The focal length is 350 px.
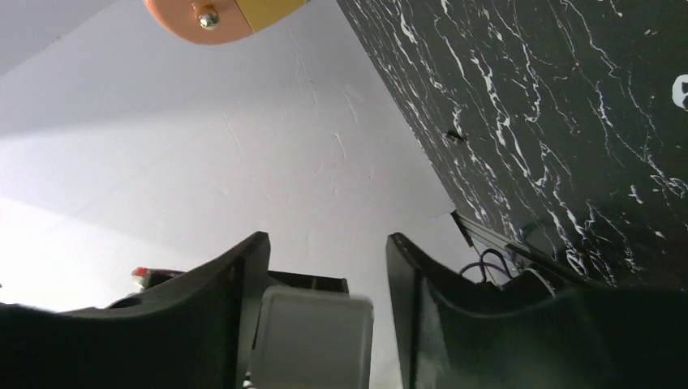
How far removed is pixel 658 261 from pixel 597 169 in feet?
0.281

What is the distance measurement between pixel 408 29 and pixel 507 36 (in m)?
0.202

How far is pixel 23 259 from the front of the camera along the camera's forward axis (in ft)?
2.495

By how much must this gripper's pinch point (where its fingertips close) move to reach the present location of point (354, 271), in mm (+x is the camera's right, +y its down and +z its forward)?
(32, 152, 662)

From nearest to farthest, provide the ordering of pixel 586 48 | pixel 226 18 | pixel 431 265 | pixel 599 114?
pixel 431 265 < pixel 586 48 < pixel 599 114 < pixel 226 18

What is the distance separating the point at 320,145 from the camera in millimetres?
759

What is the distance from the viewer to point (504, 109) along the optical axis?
0.357 m

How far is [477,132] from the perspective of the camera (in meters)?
0.449

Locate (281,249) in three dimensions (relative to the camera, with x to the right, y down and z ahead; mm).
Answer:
(-143, 115, 792)

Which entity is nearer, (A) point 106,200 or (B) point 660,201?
(B) point 660,201

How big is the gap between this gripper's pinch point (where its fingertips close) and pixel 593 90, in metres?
0.219

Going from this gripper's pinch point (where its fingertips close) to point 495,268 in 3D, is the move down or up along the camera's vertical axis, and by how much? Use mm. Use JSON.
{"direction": "down", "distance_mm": 122}

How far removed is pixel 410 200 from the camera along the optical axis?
790 millimetres

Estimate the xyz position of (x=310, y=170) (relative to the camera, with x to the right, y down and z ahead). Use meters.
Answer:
(-0.075, -0.060, 0.766)

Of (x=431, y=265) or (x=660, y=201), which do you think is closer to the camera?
(x=431, y=265)

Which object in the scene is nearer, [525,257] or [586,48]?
[586,48]

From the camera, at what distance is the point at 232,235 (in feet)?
2.560

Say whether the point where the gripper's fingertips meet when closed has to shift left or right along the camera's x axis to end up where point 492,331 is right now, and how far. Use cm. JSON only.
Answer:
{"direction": "right", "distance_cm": 2.8}

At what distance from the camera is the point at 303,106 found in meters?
0.743

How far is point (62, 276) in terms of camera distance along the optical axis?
0.772 metres

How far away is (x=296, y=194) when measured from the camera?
77.4cm

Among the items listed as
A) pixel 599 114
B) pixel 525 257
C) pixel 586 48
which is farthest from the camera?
pixel 525 257

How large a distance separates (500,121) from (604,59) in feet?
0.533

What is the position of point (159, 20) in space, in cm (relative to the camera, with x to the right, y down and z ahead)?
(-18.7, -17.9, 35.1)

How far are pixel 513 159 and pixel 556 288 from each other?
201 millimetres

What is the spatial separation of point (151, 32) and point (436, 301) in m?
0.827

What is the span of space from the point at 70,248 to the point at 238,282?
87.4cm
